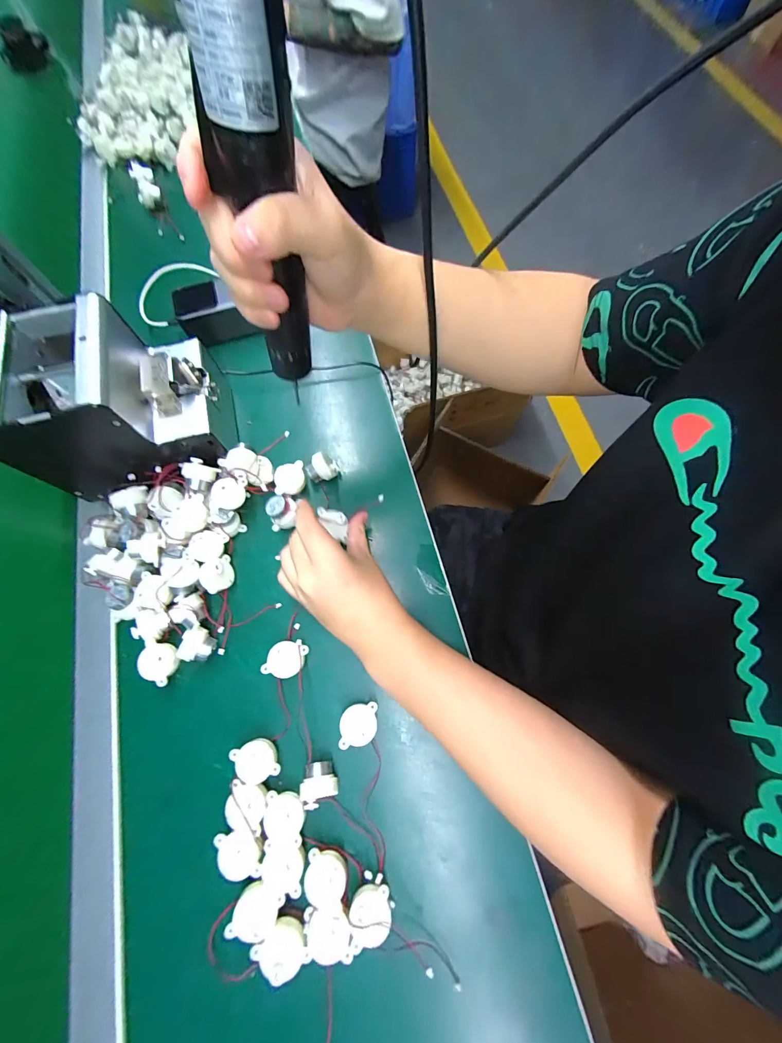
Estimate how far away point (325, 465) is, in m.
0.398
